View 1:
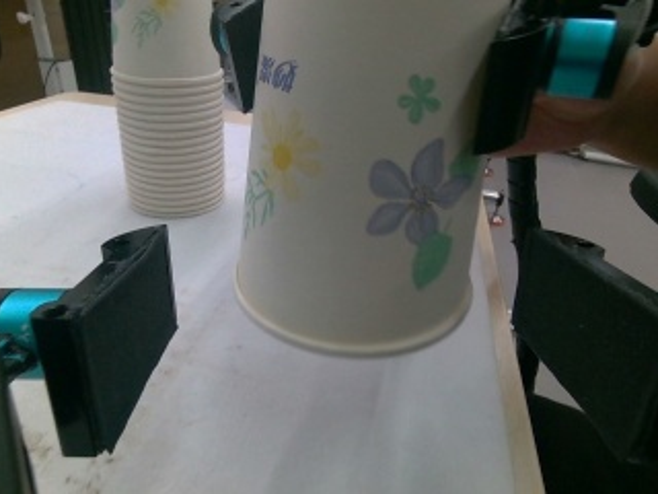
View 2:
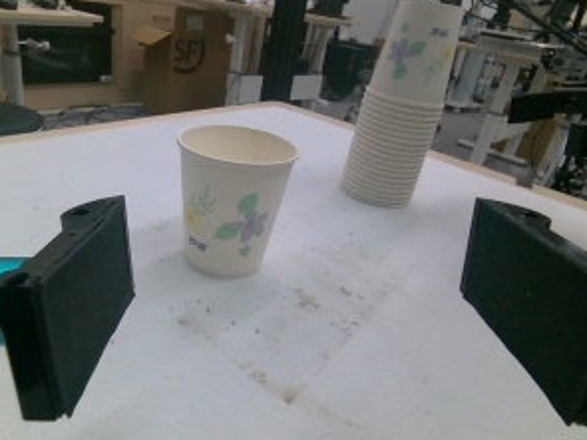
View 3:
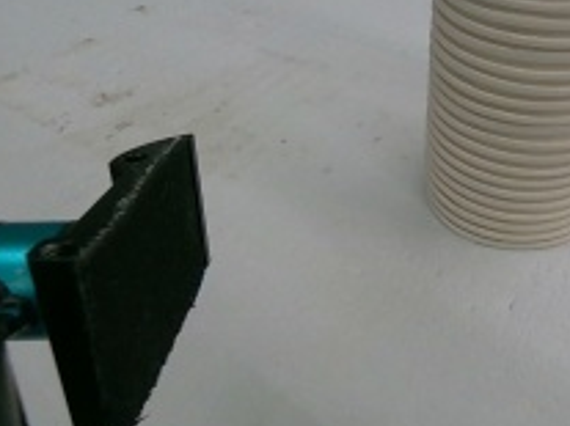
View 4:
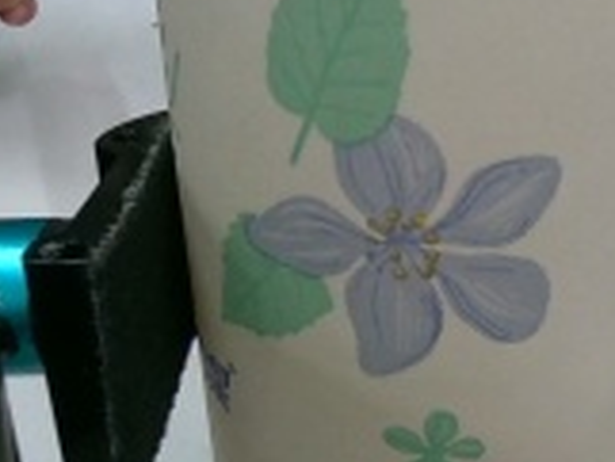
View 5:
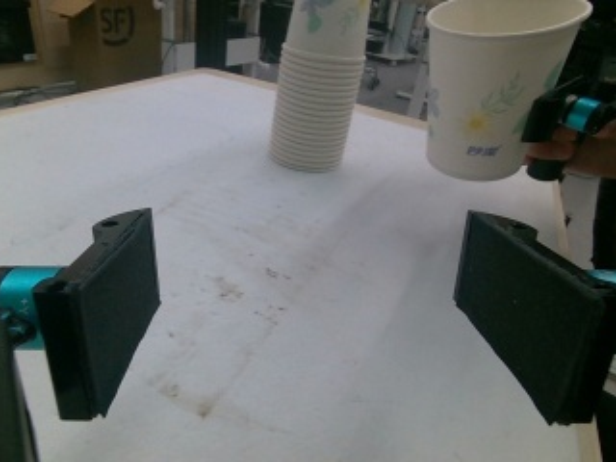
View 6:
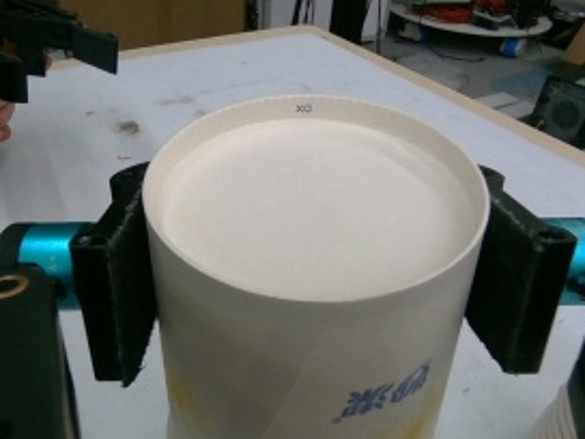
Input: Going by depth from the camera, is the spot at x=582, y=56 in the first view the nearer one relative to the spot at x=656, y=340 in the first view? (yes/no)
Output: No
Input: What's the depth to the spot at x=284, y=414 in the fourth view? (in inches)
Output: That's 3.3 inches.
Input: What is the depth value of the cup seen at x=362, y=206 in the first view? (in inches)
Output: I'd say 3.8 inches.
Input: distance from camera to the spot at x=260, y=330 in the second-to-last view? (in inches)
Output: Maybe 8.3 inches.
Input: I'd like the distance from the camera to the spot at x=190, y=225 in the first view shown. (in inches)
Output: Estimated at 12.0 inches.
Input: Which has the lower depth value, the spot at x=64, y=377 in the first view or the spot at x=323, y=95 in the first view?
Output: The spot at x=64, y=377 in the first view is the nearer one.
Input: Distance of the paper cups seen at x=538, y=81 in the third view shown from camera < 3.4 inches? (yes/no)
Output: No
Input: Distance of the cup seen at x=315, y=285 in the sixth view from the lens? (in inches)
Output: Close to 2.7 inches.
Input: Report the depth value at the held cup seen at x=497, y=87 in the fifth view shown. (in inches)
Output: It's 8.2 inches away.
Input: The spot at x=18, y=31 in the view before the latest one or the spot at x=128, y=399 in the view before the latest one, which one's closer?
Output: Closer: the spot at x=128, y=399 in the view before the latest one
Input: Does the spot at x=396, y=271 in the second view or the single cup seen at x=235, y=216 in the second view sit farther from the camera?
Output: It would be the spot at x=396, y=271 in the second view.
